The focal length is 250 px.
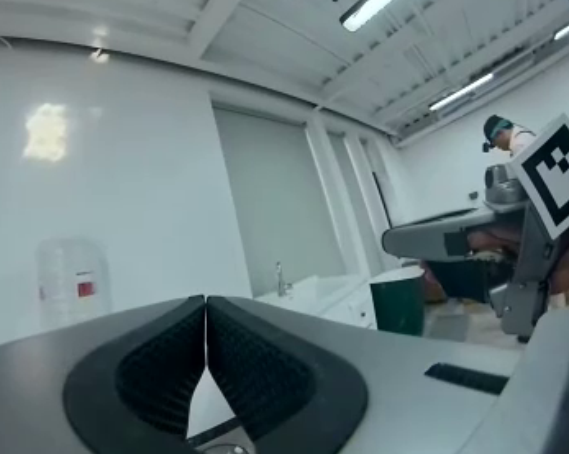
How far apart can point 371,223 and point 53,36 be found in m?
4.427

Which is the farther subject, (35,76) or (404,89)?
(404,89)

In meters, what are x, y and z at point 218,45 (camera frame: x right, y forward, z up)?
(-0.496, 1.790, 1.621)

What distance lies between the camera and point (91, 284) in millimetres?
854

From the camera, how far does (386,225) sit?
13.215ft

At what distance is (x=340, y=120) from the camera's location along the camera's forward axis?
149.98 inches

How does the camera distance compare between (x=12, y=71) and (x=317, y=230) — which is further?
(x=317, y=230)

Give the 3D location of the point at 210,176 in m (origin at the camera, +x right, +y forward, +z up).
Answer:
(-0.534, 1.744, 0.372)

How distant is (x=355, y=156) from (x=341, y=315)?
3.088 m

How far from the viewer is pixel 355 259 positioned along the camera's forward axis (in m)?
3.123

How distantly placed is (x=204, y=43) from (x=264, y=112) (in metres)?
1.217

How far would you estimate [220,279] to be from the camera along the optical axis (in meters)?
1.632

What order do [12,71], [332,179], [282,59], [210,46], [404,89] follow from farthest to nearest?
[404,89] → [332,179] → [282,59] → [210,46] → [12,71]

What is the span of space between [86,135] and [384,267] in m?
4.135

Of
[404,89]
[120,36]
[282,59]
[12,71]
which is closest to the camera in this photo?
[12,71]

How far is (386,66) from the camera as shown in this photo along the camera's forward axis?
3014 millimetres

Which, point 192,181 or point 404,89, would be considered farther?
point 404,89

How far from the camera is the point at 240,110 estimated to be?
2.429 meters

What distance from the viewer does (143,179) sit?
134.8 cm

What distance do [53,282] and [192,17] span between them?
2.041m

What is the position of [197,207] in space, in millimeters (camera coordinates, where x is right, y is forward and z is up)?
(-581, 1609, 125)

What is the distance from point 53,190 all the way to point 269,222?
177.2cm

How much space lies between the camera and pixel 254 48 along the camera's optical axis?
6.575 feet
